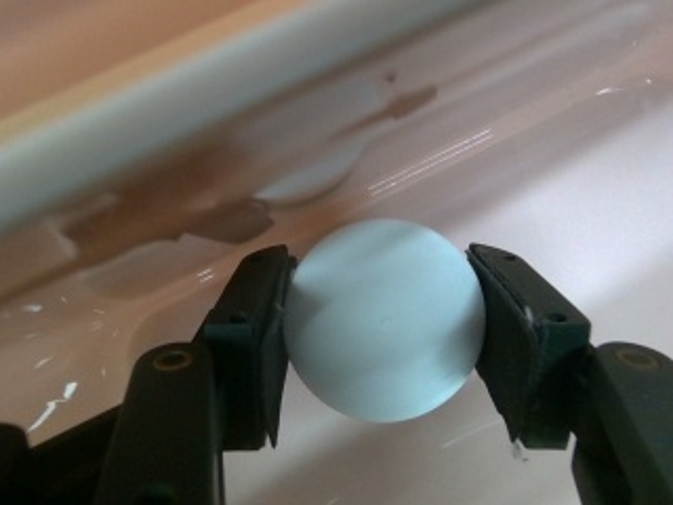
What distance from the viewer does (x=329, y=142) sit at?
0.449 ft

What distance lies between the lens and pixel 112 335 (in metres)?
0.139

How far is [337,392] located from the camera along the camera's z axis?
9.0 cm

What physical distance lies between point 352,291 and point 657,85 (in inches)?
5.22

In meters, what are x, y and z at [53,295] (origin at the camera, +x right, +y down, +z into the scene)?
(-0.082, 0.013, 0.132)

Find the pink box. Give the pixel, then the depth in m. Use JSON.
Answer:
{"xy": [627, 190], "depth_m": 0.149}

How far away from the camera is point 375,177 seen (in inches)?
5.62

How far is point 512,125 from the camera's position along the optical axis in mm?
145

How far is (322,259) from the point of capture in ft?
0.300

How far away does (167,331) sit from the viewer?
0.462 ft

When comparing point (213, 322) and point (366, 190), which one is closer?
point (213, 322)

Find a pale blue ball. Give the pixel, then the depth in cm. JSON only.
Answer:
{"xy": [383, 306], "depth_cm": 8.7}

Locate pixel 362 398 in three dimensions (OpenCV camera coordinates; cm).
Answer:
(0.5, 2.9, 8.9)

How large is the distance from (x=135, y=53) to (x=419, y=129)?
0.089m

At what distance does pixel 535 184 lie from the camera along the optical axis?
14.7 cm

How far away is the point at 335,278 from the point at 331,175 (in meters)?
0.058

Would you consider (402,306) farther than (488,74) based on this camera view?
No
